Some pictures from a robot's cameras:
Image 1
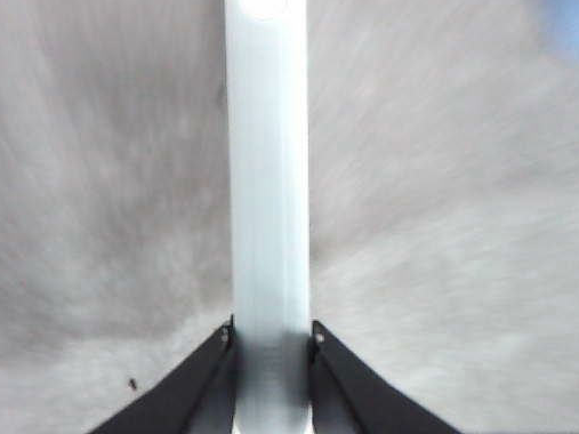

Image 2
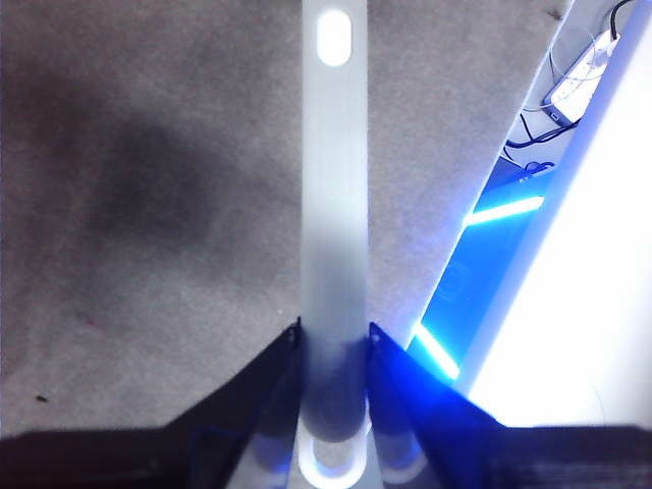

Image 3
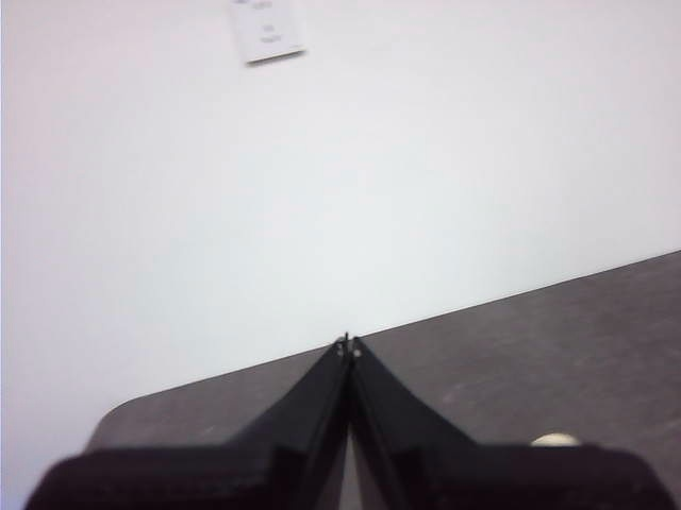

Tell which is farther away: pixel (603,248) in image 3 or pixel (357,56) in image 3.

pixel (603,248) in image 3

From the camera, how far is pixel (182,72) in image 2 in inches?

8.7

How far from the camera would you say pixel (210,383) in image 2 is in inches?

9.0

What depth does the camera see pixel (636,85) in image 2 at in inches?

9.7

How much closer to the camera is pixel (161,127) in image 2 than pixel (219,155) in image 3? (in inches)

19.5

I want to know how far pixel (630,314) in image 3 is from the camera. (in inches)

28.6

